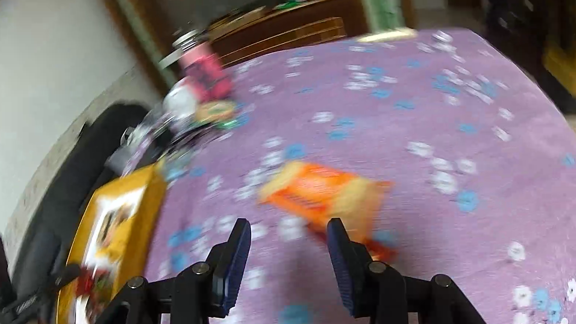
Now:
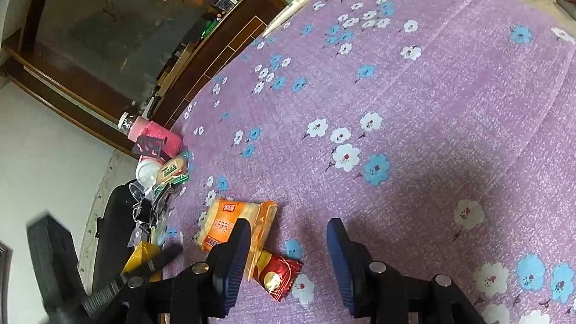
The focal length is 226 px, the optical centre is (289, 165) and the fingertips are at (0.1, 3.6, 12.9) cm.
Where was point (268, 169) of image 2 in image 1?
[363, 160]
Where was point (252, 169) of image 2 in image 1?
[342, 153]
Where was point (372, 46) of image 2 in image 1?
[474, 111]
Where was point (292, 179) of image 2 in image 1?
[390, 179]
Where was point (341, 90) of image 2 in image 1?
[444, 131]
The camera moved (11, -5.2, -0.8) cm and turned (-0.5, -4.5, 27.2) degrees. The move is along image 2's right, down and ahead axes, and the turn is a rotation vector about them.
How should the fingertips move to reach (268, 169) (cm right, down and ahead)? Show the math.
In image 1: (363, 160)
Lens distortion: small
Corrected for the turn = (363, 160) rotated by (0.5, 4.5, -27.2) degrees = (371, 119)
Shift in x = 371 - 268 = 103 px
Pixels from centre = 371 - 289 = 82 px
Depth = (focal length × move right - pixels from centre × move ahead) / shift = (226 × 11 - 82 × (-0.8)) / 103 = (2486 - (-65.6)) / 103 = 2551.6 / 103 = 24.8 cm
Right of the camera = (x - centre x) × depth / focal length = (268 - 289) × 24.8 / 226 = -2.3 cm
Down from the camera = (y - centre y) × depth / focal length = (169 - 165) × 24.8 / 226 = 0.4 cm
Offset = (right, down, depth) - fingertips = (-2.3, 0.4, 24.8) - (0.1, 3.6, 12.9) = (-2.4, -3.2, 11.9) cm
Between the fingers? no
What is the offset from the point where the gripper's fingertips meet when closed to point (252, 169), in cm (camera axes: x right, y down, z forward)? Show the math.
In image 1: (342, 153)
Lens distortion: small
Corrected for the turn = (342, 153) rotated by (0.5, 4.5, -27.2) degrees = (348, 123)
Shift in x = 348 - 252 = 96 px
Pixels from centre = 348 - 289 = 59 px
Depth = (focal length × move right - pixels from centre × move ahead) / shift = (226 × 11 - 59 × (-0.8)) / 96 = (2486 - (-47.2)) / 96 = 2533.2 / 96 = 26.4 cm
Right of the camera = (x - centre x) × depth / focal length = (252 - 289) × 26.4 / 226 = -4.3 cm
Down from the camera = (y - centre y) × depth / focal length = (169 - 165) × 26.4 / 226 = 0.5 cm
Offset = (right, down, depth) - fingertips = (-4.3, 0.5, 26.4) - (0.1, 3.6, 12.9) = (-4.4, -3.1, 13.5) cm
Between the fingers? no
